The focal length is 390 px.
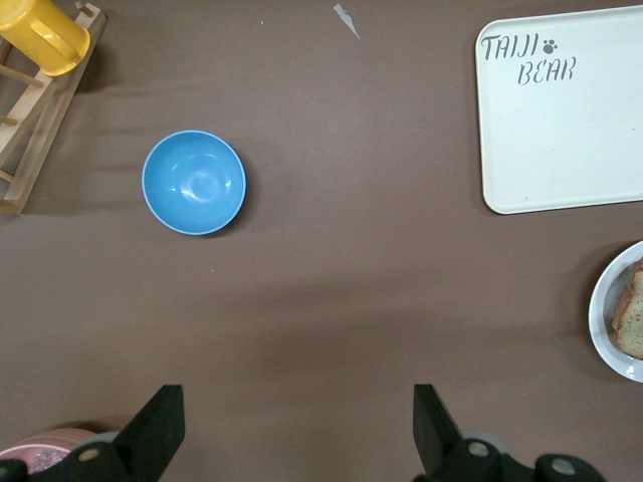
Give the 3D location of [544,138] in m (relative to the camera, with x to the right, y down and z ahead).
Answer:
(0.314, -0.154, 0.552)

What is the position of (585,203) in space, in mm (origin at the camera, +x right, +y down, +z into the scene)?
(379, -61, 562)

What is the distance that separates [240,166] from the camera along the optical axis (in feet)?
1.653

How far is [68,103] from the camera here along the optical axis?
536 millimetres

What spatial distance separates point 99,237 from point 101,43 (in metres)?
0.269

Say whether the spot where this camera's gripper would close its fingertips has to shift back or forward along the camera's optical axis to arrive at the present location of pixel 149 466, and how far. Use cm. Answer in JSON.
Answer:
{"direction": "back", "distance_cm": 4.3}

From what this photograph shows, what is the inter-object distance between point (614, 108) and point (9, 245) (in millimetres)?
893

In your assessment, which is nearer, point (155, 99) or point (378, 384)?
point (155, 99)

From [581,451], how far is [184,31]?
0.867 m

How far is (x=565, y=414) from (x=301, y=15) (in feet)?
2.340

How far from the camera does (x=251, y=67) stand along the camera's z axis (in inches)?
21.16

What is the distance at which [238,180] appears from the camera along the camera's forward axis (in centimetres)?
52.8

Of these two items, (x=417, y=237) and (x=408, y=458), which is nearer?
(x=417, y=237)

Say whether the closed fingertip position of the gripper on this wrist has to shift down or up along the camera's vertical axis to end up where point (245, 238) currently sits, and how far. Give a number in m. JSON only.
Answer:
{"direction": "up", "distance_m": 0.072}

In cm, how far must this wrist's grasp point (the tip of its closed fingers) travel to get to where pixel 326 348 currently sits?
43.2

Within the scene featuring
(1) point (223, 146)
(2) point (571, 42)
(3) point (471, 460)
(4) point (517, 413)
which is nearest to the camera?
(3) point (471, 460)

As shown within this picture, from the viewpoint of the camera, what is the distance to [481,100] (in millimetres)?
545

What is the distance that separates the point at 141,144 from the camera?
0.548 metres

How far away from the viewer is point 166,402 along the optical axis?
0.441ft

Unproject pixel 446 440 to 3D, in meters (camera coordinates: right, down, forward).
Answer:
(0.036, 0.057, 0.113)

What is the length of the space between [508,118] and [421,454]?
1.754 feet

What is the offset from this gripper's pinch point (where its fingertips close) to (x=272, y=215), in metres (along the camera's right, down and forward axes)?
(-0.064, -0.105, 0.398)

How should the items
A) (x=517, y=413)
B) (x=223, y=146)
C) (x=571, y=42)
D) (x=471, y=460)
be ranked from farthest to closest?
(x=517, y=413) > (x=571, y=42) > (x=223, y=146) > (x=471, y=460)

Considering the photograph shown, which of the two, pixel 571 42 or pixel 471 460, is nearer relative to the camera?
pixel 471 460

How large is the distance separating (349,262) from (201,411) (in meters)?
0.323

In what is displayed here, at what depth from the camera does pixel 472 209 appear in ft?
1.851

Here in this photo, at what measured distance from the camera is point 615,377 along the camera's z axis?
1.963 ft
